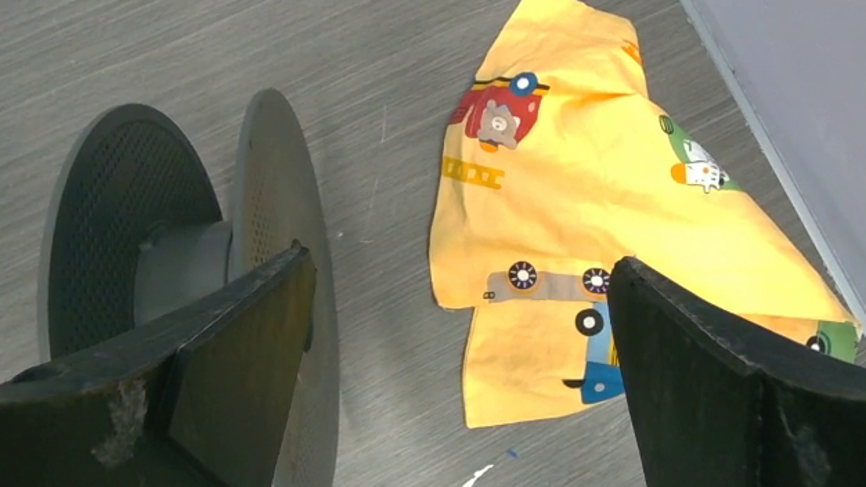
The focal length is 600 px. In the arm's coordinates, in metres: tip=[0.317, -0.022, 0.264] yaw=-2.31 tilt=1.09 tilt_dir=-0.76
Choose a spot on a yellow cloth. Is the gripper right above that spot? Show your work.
Yellow cloth: at (581, 186)
Going straight down, the gripper lands at: (443, 303)
Error right in the picture ≈ 0.086 m
Error up in the picture ≈ 0.073 m
Picture right, in the arm's axes = (cos(yaw), sin(yaw)) = (cos(-2.31), sin(-2.31)) = (-0.674, -0.739)
Picture up, in the arm's axes = (-sin(yaw), cos(yaw)) = (0.739, -0.674)
Move = error right * picture right + error up * picture up = 0.086 * (-0.674, -0.739) + 0.073 * (0.739, -0.674) = (-0.004, -0.113) m
Goal = tip + move = (0.317, -0.022) + (-0.004, -0.113) = (0.313, -0.135) m
Distance to move = sqrt((-0.004)^2 + (-0.113)^2) = 0.113 m
Lined up (within 0.02 m)? 0.113 >= 0.02, so no
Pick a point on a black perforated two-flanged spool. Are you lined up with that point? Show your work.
Black perforated two-flanged spool: at (141, 252)
Going straight down, the gripper lands at: (443, 303)
Error right in the picture ≈ -0.132 m
Error up in the picture ≈ 0.017 m
Picture right, in the arm's axes = (cos(yaw), sin(yaw)) = (cos(-2.31), sin(-2.31)) = (-0.674, -0.739)
Picture up, in the arm's axes = (-sin(yaw), cos(yaw)) = (0.739, -0.674)
Move = error right * picture right + error up * picture up = -0.132 * (-0.674, -0.739) + 0.017 * (0.739, -0.674) = (0.102, 0.086) m
Goal = tip + move = (0.317, -0.022) + (0.102, 0.086) = (0.419, 0.064) m
Distance to move = sqrt(0.102^2 + 0.086^2) = 0.133 m
Lined up (within 0.02 m)? 0.133 >= 0.02, so no
